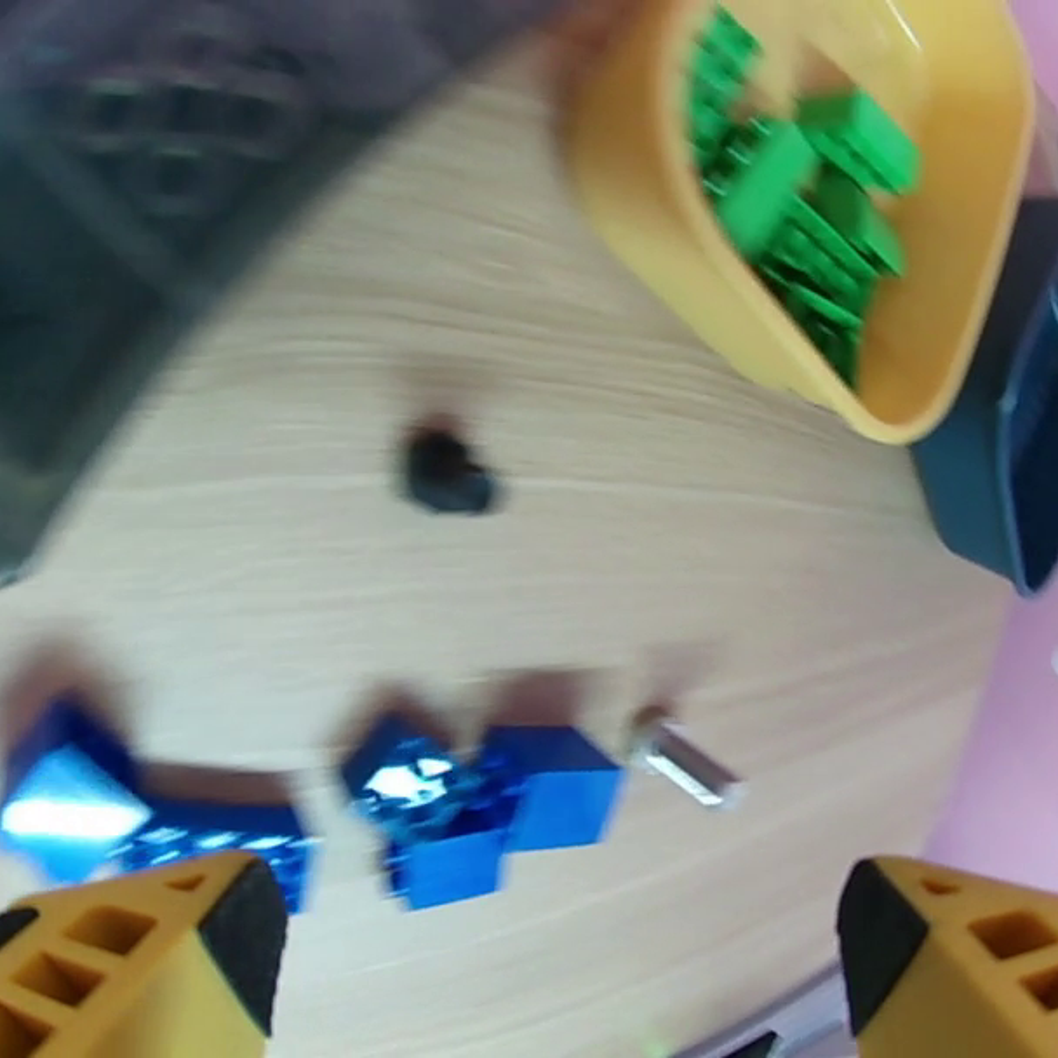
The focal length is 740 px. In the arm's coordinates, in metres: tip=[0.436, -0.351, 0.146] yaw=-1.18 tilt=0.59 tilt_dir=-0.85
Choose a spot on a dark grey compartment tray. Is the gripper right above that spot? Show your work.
Dark grey compartment tray: at (9, 261)
Going straight down, the gripper lands at: (306, 599)
Error right in the picture ≈ -0.066 m
Error up in the picture ≈ 0.092 m
Picture right, in the arm's axes = (cos(yaw), sin(yaw)) = (cos(-1.18), sin(-1.18)) = (0.381, -0.925)
Picture up, in the arm's axes = (-sin(yaw), cos(yaw)) = (0.925, 0.381)
Move = error right · picture right + error up · picture up = -0.066 · (0.381, -0.925) + 0.092 · (0.925, 0.381) = (0.060, 0.096) m
Target = tip + move = (0.436, -0.351) + (0.060, 0.096) = (0.496, -0.255) m
Distance to move = √(0.060² + 0.096²) = 0.113 m
Lined up (within 0.02 m)? 0.113 ≥ 0.02, so no
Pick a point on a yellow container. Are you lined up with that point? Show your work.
Yellow container: at (636, 174)
Going straight down, the gripper lands at: (306, 599)
Error right in the picture ≈ 0.074 m
Error up in the picture ≈ 0.112 m
Picture right, in the arm's axes = (cos(yaw), sin(yaw)) = (cos(-1.18), sin(-1.18)) = (0.381, -0.925)
Picture up, in the arm's axes = (-sin(yaw), cos(yaw)) = (0.925, 0.381)
Move = error right · picture right + error up · picture up = 0.074 · (0.381, -0.925) + 0.112 · (0.925, 0.381) = (0.132, -0.026) m
Target = tip + move = (0.436, -0.351) + (0.132, -0.026) = (0.568, -0.377) m
Distance to move = √(0.132² + (-0.026)²) = 0.135 m
Lined up (within 0.02 m)? 0.135 ≥ 0.02, so no
